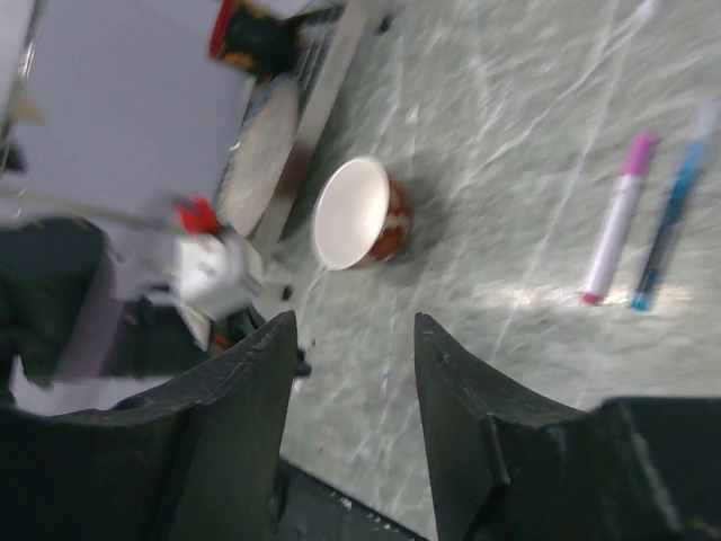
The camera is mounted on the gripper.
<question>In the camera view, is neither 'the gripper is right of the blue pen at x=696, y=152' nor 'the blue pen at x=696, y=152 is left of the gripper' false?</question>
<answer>no</answer>
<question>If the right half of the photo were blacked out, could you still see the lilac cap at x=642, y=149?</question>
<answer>no</answer>
